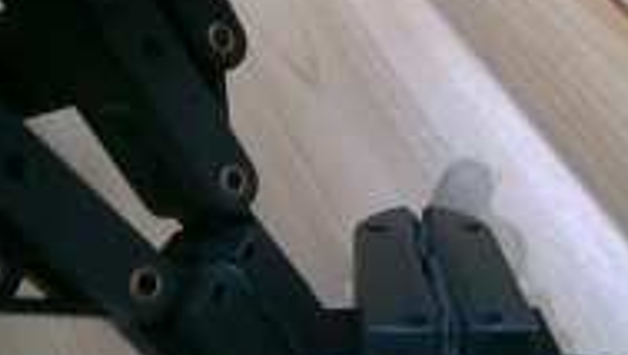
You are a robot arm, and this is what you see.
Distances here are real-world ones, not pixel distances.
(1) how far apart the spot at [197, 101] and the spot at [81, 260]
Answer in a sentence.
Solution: The distance from the spot at [197, 101] to the spot at [81, 260] is 2.7cm.
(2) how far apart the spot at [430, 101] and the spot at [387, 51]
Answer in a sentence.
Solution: The distance from the spot at [430, 101] to the spot at [387, 51] is 2.2cm.
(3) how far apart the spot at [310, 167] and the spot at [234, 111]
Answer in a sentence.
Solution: The distance from the spot at [310, 167] to the spot at [234, 111] is 3.0cm.
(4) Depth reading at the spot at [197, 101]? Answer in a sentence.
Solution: In camera coordinates, the spot at [197, 101] has a depth of 10.0cm.
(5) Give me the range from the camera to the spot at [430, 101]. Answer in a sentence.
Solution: Relative to the camera, the spot at [430, 101] sits at a depth of 19.8cm.
